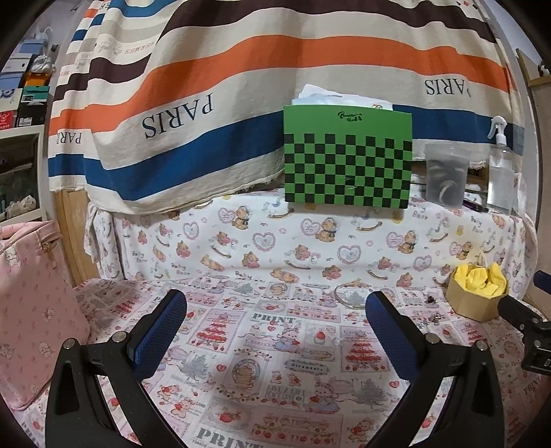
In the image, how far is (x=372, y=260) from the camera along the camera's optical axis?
0.301 m

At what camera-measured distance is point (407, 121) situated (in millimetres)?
210

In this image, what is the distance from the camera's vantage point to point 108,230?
0.391 m

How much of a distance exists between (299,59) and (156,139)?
28.6 centimetres

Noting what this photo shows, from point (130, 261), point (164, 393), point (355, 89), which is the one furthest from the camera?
point (130, 261)

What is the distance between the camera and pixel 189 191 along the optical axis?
32.2cm

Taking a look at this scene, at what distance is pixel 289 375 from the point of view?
0.169 m

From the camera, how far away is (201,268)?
37.7cm

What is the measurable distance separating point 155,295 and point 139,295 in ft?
0.108

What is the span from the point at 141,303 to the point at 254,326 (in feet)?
0.651

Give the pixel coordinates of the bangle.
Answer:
[351, 296]

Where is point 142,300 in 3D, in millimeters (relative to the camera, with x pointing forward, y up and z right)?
(291, -118, -221)

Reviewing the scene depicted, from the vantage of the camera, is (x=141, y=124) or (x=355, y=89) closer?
(x=141, y=124)

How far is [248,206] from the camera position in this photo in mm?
325

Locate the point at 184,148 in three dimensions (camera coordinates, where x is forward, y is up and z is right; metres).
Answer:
(0.295, 0.129, -0.141)

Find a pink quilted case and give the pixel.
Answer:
[32, 306]

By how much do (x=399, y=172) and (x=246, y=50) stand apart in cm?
29.2

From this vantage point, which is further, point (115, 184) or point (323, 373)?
point (115, 184)

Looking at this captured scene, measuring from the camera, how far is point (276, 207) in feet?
1.030
